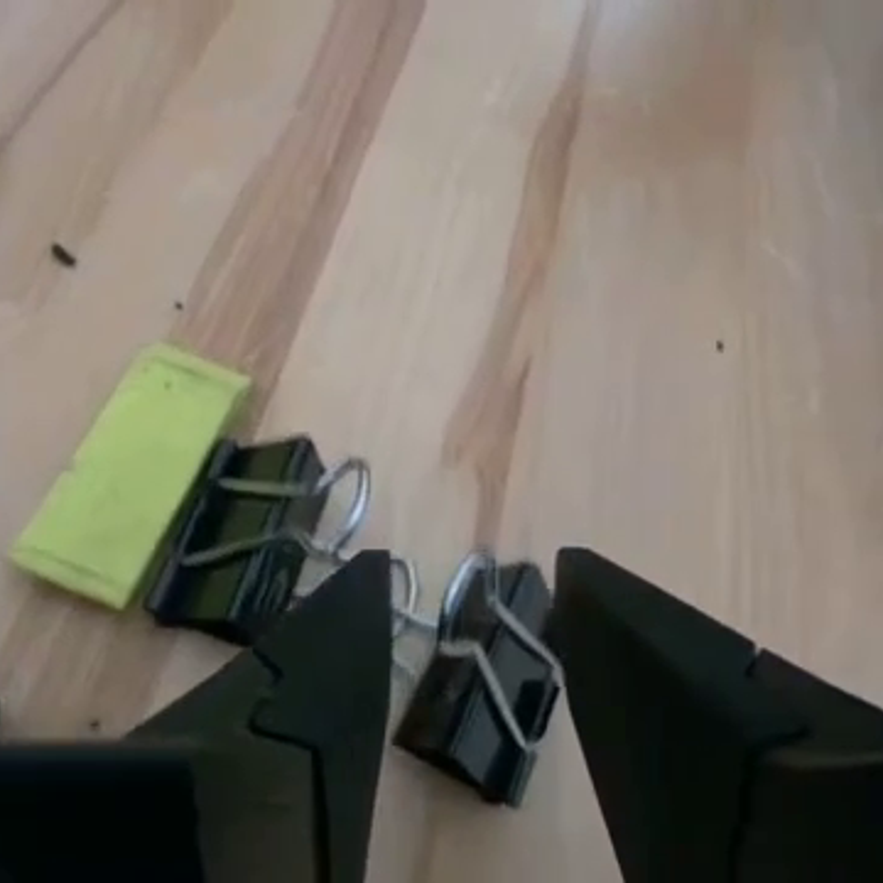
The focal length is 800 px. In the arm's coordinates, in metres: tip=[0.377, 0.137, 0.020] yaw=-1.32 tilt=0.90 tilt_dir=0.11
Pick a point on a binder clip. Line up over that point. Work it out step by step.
Binder clip: at (479, 683)
Going straight down, the gripper lands at: (430, 640)
Error right in the picture ≈ 0.007 m
Error up in the picture ≈ -0.007 m
Picture right, in the arm's axes = (cos(yaw), sin(yaw)) = (cos(-1.32), sin(-1.32)) = (0.248, -0.969)
Picture up, in the arm's axes = (-sin(yaw), cos(yaw)) = (0.969, 0.248)
Move = error right × picture right + error up × picture up = 0.007 × (0.248, -0.969) + (-0.007) × (0.969, 0.248) = (-0.005, -0.009) m
Goal = tip + move = (0.377, 0.137) + (-0.005, -0.009) = (0.372, 0.128) m
Distance to move = √((-0.005)² + (-0.009)²) = 0.010 m
Lined up before the move (within 0.02 m)? 0.010 < 0.02, so yes
